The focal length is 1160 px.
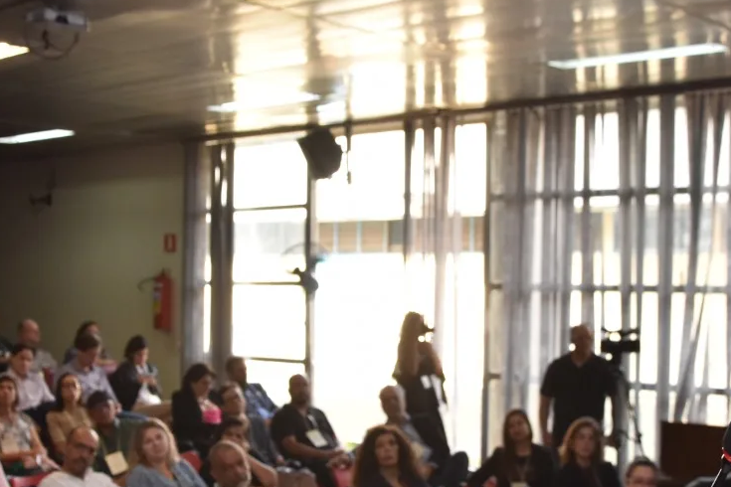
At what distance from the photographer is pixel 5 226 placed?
1513 cm

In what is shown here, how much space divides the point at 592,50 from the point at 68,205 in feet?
27.9

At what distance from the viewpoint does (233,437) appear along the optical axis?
7644 mm

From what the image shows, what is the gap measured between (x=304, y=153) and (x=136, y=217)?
120 inches

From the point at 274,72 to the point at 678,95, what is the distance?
10.2 feet

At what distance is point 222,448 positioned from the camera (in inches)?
251

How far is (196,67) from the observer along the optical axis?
8.46m

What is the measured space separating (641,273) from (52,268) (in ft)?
26.7

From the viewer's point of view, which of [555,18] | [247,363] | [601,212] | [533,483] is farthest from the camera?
[247,363]

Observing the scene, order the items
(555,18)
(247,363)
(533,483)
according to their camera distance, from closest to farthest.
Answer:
(555,18)
(533,483)
(247,363)

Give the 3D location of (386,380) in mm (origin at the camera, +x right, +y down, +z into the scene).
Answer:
(209, 1359, 11427)

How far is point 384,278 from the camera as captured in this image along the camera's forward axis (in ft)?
37.2

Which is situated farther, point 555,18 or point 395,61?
point 395,61

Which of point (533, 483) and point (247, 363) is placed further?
point (247, 363)

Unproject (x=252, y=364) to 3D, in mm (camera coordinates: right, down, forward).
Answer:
(-1217, 1305, 12454)

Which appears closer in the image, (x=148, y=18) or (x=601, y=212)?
(x=148, y=18)

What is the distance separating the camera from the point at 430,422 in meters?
9.44

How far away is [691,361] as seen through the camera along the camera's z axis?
8700 mm

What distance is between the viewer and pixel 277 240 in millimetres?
12250

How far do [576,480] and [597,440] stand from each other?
0.30 metres

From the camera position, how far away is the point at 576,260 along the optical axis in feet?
31.1

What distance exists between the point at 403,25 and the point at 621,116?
2959 mm

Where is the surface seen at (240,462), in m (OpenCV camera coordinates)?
(-0.69, 1.22, 6.40)
